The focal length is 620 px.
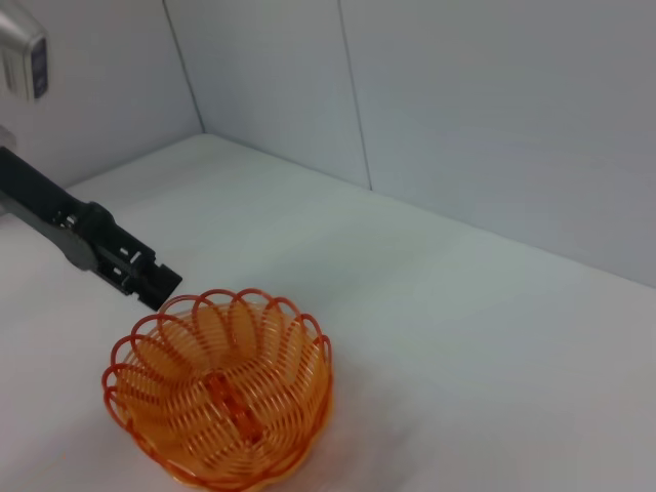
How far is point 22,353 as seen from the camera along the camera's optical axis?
0.528 meters

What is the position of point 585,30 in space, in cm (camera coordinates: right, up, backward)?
(15.8, 13.7, -39.4)

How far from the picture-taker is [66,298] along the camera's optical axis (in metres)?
0.593

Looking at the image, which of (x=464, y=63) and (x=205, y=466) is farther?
(x=464, y=63)

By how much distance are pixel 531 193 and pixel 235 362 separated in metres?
0.263

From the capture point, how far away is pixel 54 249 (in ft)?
2.264

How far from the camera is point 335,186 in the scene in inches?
27.31

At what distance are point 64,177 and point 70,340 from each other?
37.8 centimetres

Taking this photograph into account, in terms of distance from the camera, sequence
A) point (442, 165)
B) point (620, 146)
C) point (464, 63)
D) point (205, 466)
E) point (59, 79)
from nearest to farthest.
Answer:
point (205, 466)
point (620, 146)
point (464, 63)
point (442, 165)
point (59, 79)

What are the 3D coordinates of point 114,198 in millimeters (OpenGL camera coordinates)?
(-277, 62, -785)

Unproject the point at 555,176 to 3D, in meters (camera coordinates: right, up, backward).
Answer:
(0.165, 0.053, -0.466)

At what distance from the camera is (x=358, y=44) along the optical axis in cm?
56.7

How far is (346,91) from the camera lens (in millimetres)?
615

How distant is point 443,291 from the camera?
0.489 m

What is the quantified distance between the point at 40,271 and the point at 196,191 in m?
0.196

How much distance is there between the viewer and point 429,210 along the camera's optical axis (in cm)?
60.1

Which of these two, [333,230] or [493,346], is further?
[333,230]

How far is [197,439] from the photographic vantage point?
383 mm

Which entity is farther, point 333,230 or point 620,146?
point 333,230

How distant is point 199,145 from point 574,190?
58.4cm

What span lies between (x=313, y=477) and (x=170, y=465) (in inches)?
3.22

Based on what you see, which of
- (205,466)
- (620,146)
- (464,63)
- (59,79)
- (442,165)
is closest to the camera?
(205,466)

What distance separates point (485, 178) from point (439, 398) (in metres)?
0.208
